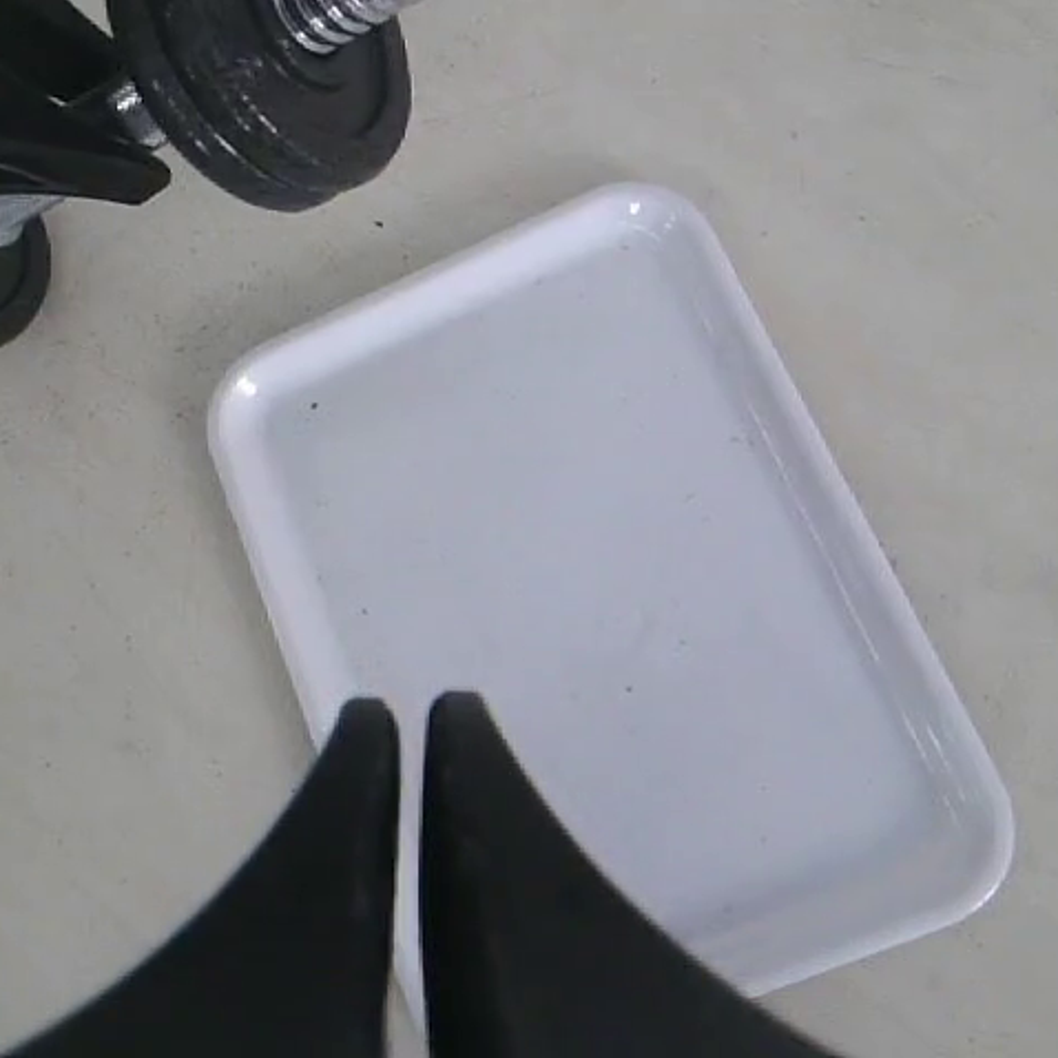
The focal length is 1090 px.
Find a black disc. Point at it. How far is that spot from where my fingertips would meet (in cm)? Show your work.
Where the fingertips would meet: at (409, 771), depth ≈ 12.0 cm
Black disc: at (288, 127), depth ≈ 26.5 cm
Ahead = object depth - fingertip depth = 26.5 - 12.0 = 14.5 cm
Right of the fingertips ≈ -3.0 cm
Down from the fingertips ≈ -11.8 cm
Straight-line distance = √(ahead² + right² + down²) = √(14.5² + (-3.0)² + (-11.8)²) = 18.9 cm
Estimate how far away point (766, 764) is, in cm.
35.7
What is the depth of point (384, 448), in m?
0.404
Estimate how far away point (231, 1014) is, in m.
0.062
